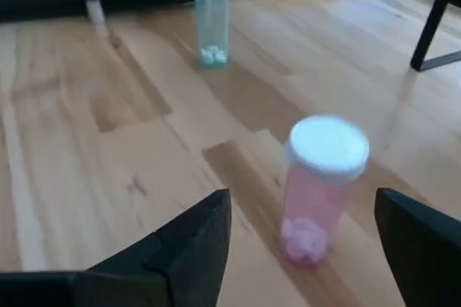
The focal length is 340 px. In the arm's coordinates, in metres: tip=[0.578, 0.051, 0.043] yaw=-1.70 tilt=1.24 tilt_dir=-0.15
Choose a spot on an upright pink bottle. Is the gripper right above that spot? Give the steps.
Upright pink bottle: pixel (317, 201)
Going straight down, the gripper lands at: (309, 200)
Error right in the image ≈ 0.003 m
Error up in the image ≈ 0.004 m
Image right, in the arm's axes = (cos(yaw), sin(yaw)) = (cos(-1.70), sin(-1.70)) = (-0.129, -0.992)
Image up, in the arm's axes = (-sin(yaw), cos(yaw)) = (0.992, -0.129)
Move = error right × image right + error up × image up = 0.003 × (-0.129, -0.992) + 0.004 × (0.992, -0.129) = (0.004, -0.003) m
Goal = tip + move = (0.578, 0.051) + (0.004, -0.003) = (0.582, 0.048) m
Length of the move = √(0.004² + (-0.003)²) = 0.005 m
Lined up (within 0.02 m)? 0.005 < 0.02, so yes
